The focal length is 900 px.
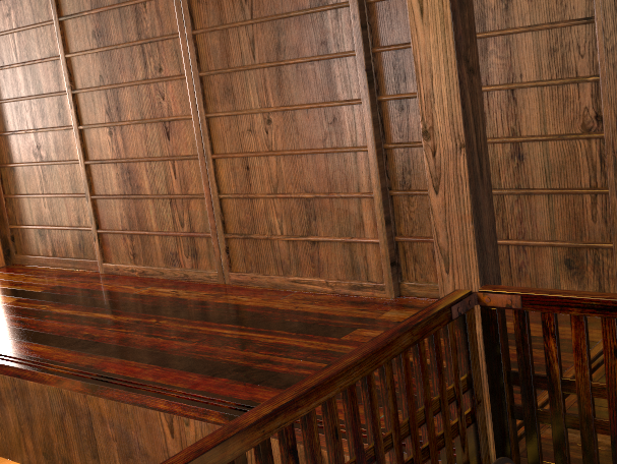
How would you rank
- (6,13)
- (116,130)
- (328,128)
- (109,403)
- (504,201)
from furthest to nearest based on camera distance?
1. (6,13)
2. (116,130)
3. (328,128)
4. (504,201)
5. (109,403)

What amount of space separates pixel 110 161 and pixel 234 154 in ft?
2.92

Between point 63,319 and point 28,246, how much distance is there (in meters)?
1.47

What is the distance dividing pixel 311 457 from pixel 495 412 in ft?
2.05

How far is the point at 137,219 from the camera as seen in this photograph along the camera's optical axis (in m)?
4.66

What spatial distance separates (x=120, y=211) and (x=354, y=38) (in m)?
1.79

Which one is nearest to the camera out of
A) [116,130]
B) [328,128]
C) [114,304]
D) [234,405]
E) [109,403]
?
[234,405]

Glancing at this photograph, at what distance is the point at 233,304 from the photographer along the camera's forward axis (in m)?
3.98

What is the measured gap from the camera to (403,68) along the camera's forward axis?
3.53 meters

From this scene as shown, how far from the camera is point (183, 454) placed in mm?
1363

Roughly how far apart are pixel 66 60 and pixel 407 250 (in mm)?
2170

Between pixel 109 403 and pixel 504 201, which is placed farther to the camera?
pixel 504 201

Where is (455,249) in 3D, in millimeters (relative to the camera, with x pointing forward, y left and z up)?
(2146, -343, -41)

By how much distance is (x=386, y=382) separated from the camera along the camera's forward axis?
1.77 m

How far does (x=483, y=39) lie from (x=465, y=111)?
1.34m

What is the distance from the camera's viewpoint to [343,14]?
3.58 metres

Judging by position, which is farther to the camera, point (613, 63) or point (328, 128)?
point (328, 128)

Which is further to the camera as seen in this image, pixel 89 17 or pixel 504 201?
pixel 89 17

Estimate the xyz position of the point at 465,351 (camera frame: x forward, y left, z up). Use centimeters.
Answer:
(201, -34, -26)

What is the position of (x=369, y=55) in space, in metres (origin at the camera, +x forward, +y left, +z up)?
(3.58, -0.24, 0.70)

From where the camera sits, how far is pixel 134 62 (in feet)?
14.4

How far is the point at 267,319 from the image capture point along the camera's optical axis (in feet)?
12.2

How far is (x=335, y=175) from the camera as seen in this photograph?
3.80 m
